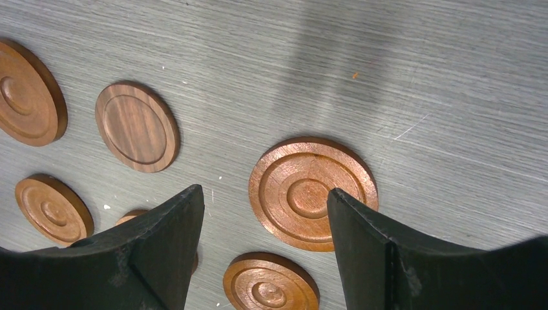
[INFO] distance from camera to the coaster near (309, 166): 8.8 inches
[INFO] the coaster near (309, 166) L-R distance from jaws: Right: 1.3 inches
